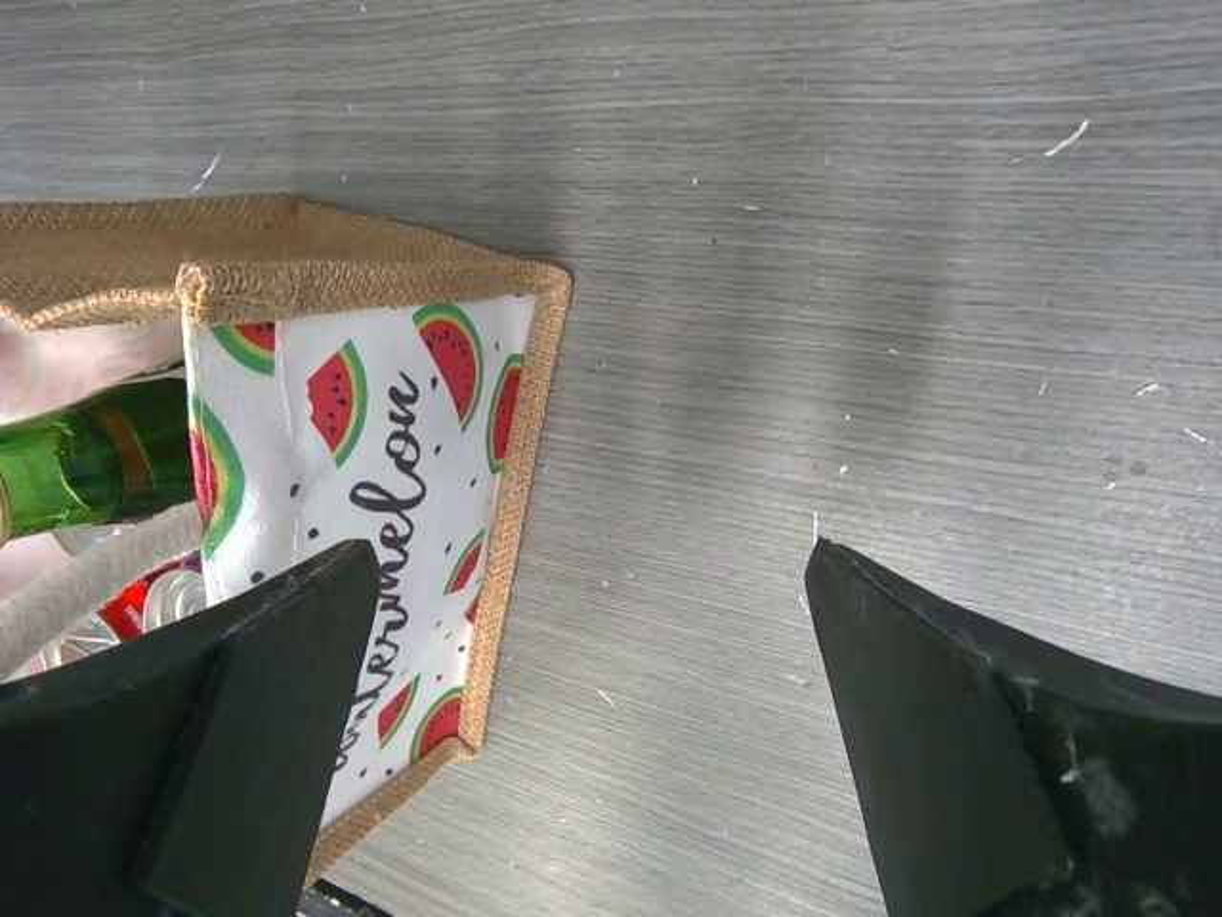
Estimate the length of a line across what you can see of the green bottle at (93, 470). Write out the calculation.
True size ≈ 3.0 cm
Edges: (82, 403), (103, 523)
Apparent size = √((103 - 82)² + (523 - 403)²) = 122 px
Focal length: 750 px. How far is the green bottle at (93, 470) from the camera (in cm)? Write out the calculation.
Distance = focal length × true size / apparent size = 750 × 3.0 / 122 = 18.4 cm
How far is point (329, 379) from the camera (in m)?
0.192
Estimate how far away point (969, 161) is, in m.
0.215
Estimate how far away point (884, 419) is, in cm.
24.0
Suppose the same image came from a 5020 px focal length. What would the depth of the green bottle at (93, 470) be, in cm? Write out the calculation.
Distance = focal length × true size / apparent size = 5020 × 3.0 / 122 = 123.4 cm
